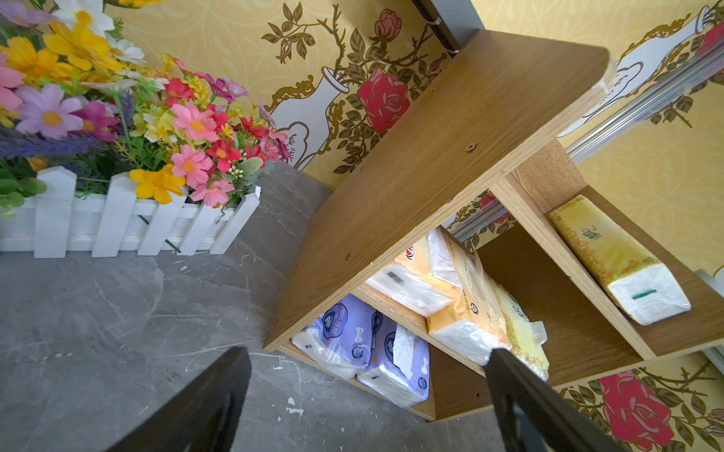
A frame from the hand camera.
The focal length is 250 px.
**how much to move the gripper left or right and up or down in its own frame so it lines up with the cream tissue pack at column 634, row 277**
right: 26.9 cm, down: 7.3 cm

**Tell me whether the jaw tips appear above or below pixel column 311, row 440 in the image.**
above

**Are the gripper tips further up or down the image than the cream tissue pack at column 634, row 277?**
down

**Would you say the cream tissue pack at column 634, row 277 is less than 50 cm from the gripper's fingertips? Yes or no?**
yes

